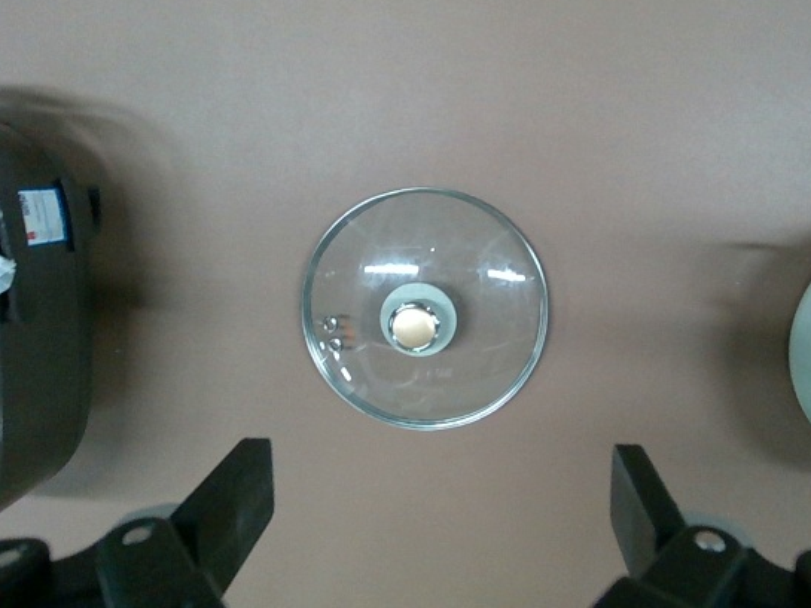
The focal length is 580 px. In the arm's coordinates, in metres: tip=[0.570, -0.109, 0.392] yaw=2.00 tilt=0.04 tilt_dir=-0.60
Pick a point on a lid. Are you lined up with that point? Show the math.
Lid: at (426, 289)
Going straight down, the gripper lands at: (482, 278)
Error right in the image: about -0.050 m
Error up in the image: about -0.005 m
Image right, in the arm's axes = (cos(yaw), sin(yaw)) = (cos(2.00), sin(2.00)) = (-0.416, 0.909)
Image up, in the arm's axes = (-sin(yaw), cos(yaw)) = (-0.909, -0.416)
Move = error right * image right + error up * image up = -0.050 * (-0.416, 0.909) + (-0.005) * (-0.909, -0.416) = (0.025, -0.043) m
New position = tip + move = (0.570, -0.109) + (0.025, -0.043) = (0.595, -0.152) m
Distance to move = sqrt(0.025^2 + (-0.043)^2) = 0.050 m
Lined up (within 0.02 m)? 0.050 >= 0.02, so no
